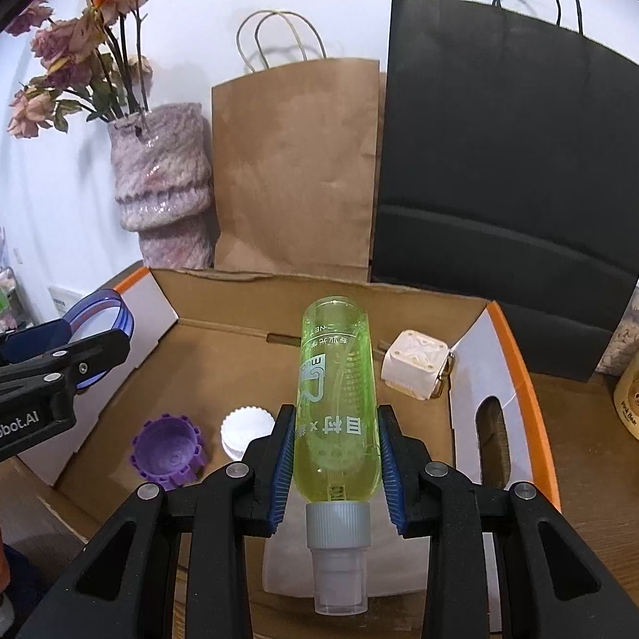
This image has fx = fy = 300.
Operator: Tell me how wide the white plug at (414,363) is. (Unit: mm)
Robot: ~44 millimeters
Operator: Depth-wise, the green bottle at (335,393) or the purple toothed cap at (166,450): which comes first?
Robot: the green bottle
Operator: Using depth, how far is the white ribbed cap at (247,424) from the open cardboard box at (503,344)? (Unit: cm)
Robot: ~17.6 centimeters
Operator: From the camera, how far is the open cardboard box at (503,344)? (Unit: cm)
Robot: ~17.9 centimeters
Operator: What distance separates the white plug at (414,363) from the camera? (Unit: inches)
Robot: ~8.3 inches
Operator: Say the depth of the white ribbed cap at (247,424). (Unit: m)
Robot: ~0.183 meters
